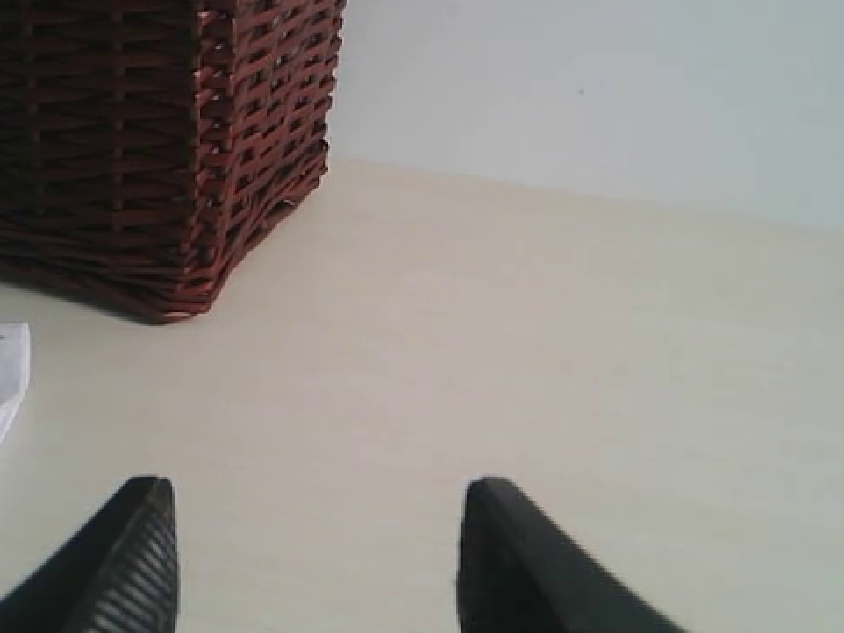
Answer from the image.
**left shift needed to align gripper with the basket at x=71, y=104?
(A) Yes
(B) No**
A

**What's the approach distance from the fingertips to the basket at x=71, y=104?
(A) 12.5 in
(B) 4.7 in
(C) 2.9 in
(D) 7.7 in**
A

